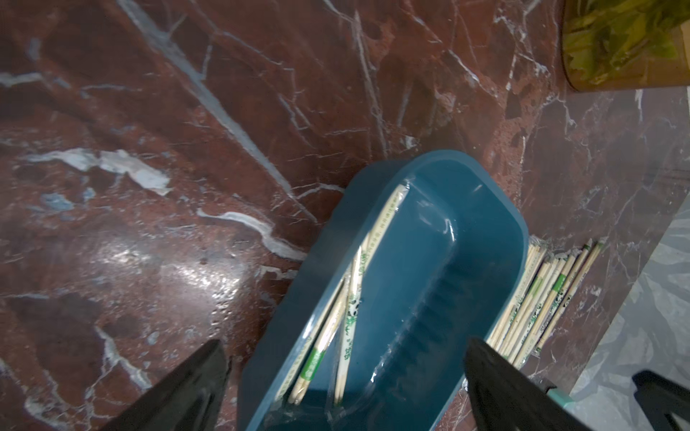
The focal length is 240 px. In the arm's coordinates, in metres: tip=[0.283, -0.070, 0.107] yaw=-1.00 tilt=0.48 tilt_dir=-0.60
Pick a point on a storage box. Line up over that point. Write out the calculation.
Storage box: pixel (429, 261)
Where the gripper would land: (318, 306)
Error right in the image ≈ 0.135 m
Error up in the image ≈ -0.033 m (measured parallel to the ground, though from here the point appears above the landing spot)
Image right, in the arm's axes = (cos(yaw), sin(yaw)) = (cos(-1.00), sin(-1.00)) = (0.540, -0.841)
Image up, in the arm's axes = (-sin(yaw), cos(yaw)) = (0.841, 0.540)
Move = error right × image right + error up × image up = 0.135 × (0.540, -0.841) + (-0.033) × (0.841, 0.540) = (0.045, -0.131) m
New position = tip + move = (0.283, -0.070) + (0.045, -0.131) = (0.328, -0.201) m
Length of the move = √(0.045² + (-0.131)²) = 0.139 m
Lined up to begin with (within 0.02 m)? 0.139 ≥ 0.02, so no
